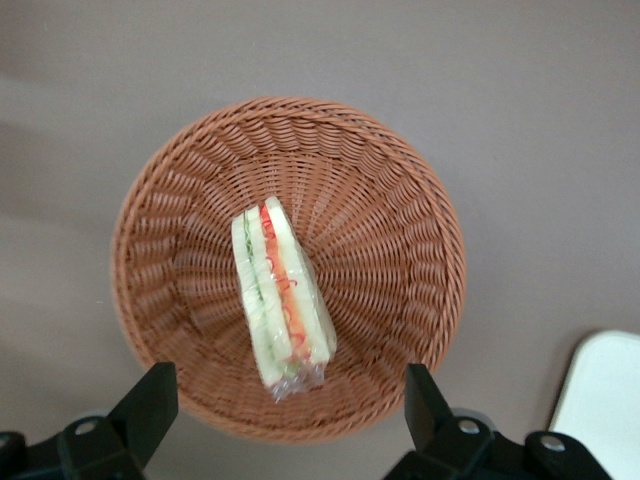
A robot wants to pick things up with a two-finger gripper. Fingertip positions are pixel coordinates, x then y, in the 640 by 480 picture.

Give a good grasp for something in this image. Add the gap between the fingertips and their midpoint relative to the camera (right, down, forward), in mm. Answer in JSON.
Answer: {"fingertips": [[233, 309], [322, 274]], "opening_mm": 72, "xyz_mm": [-34, 35, 288]}

